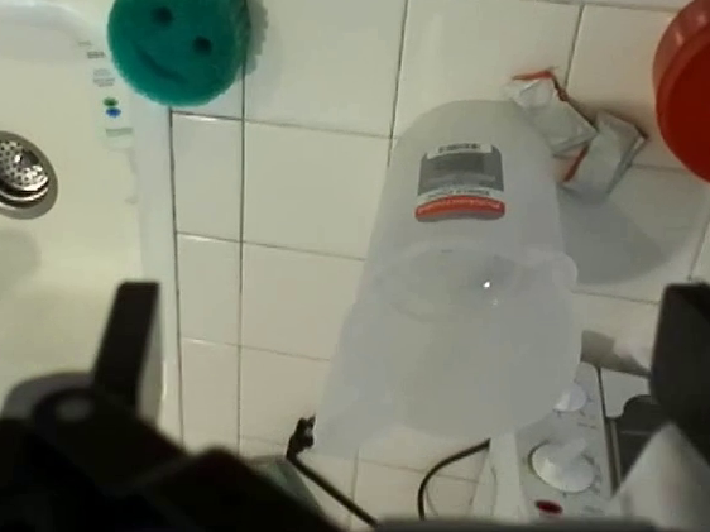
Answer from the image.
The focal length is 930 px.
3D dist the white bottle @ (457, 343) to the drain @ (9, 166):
24.7 inches.
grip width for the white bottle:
4.6 inches.
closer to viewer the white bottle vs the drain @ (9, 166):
The white bottle.
